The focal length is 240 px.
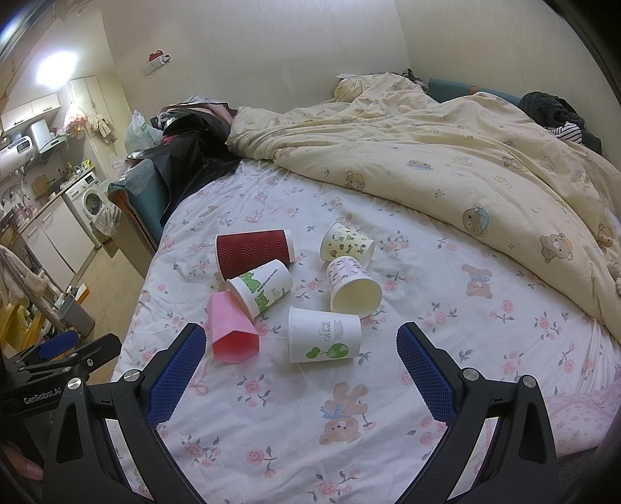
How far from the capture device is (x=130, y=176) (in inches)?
19.78

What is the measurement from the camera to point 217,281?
1.416 ft

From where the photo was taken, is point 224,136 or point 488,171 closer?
point 488,171

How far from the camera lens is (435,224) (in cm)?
39.1

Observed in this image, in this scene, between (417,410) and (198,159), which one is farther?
(198,159)

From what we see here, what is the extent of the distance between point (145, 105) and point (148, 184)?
1309mm

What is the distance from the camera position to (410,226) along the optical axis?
0.400 m

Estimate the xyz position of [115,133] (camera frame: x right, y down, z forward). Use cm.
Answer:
(-243.8, -164.1, 209.9)

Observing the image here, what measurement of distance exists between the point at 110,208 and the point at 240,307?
818 millimetres

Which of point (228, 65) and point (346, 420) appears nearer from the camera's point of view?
point (346, 420)

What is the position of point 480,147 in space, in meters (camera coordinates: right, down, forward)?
(0.457, -0.282, 0.431)

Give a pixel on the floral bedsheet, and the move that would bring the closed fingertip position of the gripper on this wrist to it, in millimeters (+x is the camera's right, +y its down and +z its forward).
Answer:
(427, 271), offset (191, -16, 199)

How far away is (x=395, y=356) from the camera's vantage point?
25.9cm

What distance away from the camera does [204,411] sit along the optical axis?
0.801 feet

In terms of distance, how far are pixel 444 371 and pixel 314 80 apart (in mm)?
1740

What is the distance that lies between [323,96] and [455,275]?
1551mm

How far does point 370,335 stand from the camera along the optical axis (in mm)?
291

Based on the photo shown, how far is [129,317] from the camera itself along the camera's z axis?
1.108 m
